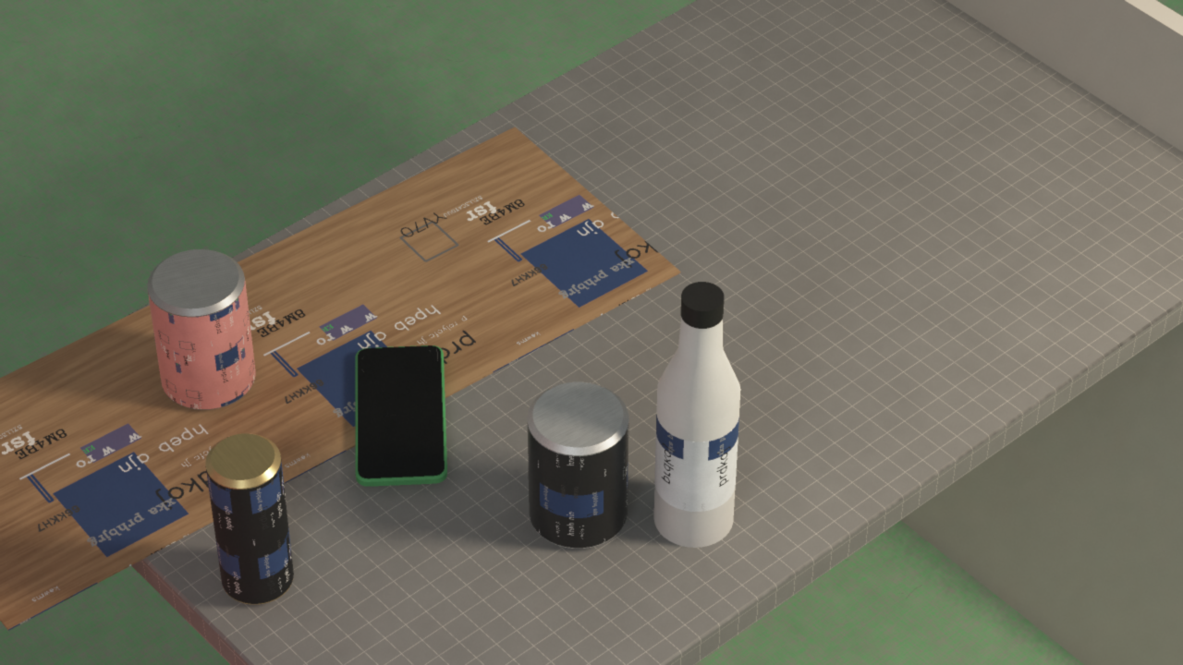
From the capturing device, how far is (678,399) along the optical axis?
2.016 metres

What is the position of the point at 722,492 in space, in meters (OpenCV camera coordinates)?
(0.096, 0.118, 2.082)

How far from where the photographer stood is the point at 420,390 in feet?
7.274

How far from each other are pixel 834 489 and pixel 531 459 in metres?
0.245

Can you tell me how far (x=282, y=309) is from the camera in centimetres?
229.3

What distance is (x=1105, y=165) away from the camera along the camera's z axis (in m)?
2.423

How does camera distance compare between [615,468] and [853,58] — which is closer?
[615,468]

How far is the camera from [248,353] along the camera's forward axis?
2.200 m

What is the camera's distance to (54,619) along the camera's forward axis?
116.66 inches

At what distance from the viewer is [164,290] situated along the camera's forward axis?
7.052ft

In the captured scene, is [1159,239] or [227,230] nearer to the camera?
[1159,239]

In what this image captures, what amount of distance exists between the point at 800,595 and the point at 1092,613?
1.020ft

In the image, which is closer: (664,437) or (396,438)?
(664,437)

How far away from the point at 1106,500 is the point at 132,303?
1.186 m

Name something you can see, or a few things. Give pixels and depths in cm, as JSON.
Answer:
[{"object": "bottle", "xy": [697, 428], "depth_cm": 202.4}]

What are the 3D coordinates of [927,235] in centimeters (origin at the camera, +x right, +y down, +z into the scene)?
(28.0, -8.1, 236.0)

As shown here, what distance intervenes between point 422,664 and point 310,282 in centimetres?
41.1

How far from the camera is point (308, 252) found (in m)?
2.341
